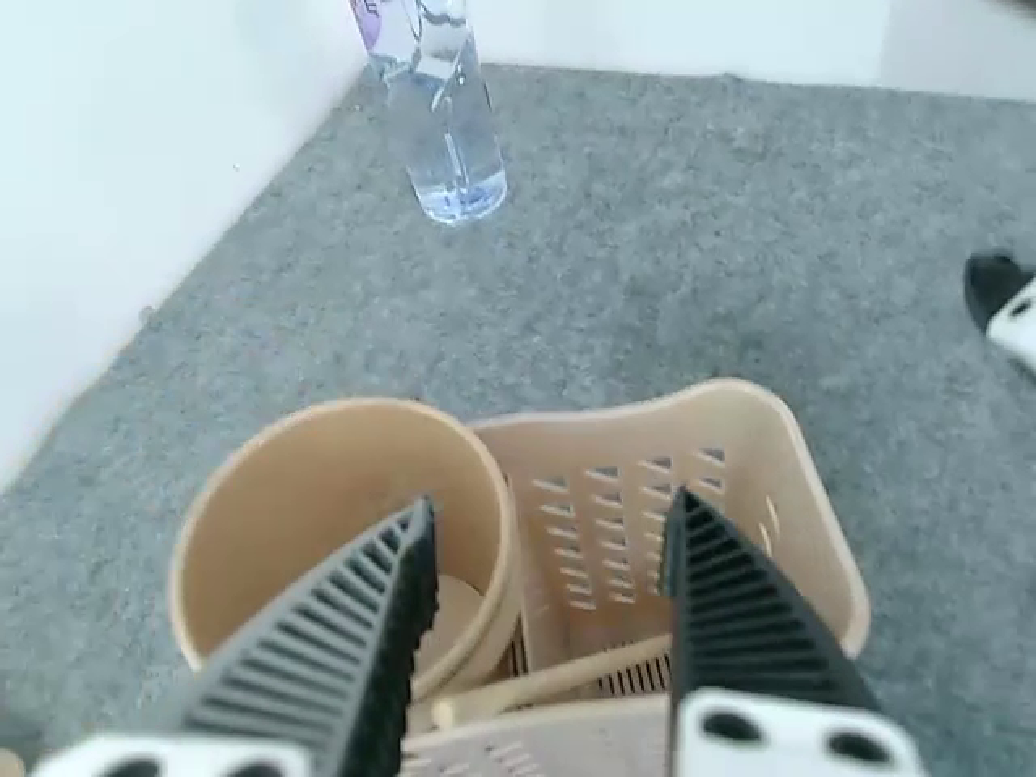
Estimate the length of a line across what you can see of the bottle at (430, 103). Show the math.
Physical size ≈ 5.9 cm
Endpoints: (390, 116), (485, 88)
Size in pixels = √((485 - 390)² + (116 - 88)²) = 99 px
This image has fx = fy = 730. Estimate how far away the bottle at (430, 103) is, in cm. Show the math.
Distance from the camera = focal length × physical size / size in pixels = 730 × 5.9 / 99 = 43.5 cm
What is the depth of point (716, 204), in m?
0.45
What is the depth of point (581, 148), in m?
0.51
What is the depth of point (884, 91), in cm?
48.8
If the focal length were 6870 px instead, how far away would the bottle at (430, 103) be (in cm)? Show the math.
Distance from the camera = focal length × physical size / size in pixels = 6870 × 5.9 / 99 = 409.4 cm
